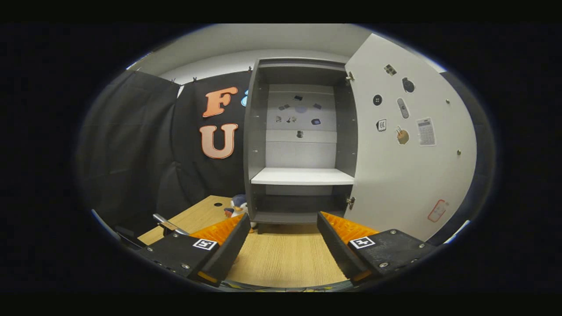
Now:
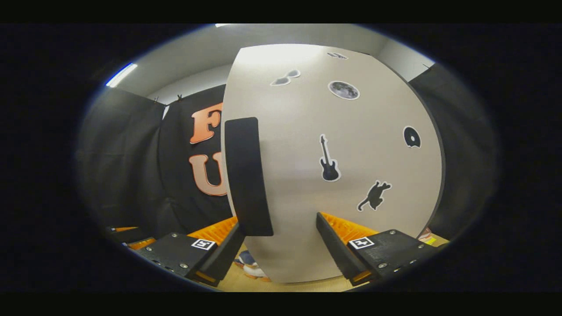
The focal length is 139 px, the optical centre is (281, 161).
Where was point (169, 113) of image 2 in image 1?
[184, 92]
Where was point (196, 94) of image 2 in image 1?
[210, 78]
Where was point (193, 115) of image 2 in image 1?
[207, 95]
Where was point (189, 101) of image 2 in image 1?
[203, 83]
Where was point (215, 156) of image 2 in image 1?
[223, 127]
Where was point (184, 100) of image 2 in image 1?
[198, 82]
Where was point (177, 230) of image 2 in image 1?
[180, 192]
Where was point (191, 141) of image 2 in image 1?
[204, 115]
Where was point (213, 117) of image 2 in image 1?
[224, 98]
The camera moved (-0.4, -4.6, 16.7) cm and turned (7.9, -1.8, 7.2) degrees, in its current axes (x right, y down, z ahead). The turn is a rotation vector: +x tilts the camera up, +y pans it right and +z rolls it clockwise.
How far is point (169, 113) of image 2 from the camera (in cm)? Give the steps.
In image 1: (184, 92)
Lens distortion: too large to triangulate
Depth by eye ~ 78.4 cm
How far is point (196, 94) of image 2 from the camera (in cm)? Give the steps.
In image 1: (210, 78)
Lens distortion: too large to triangulate
Depth by eye ~ 83.2 cm
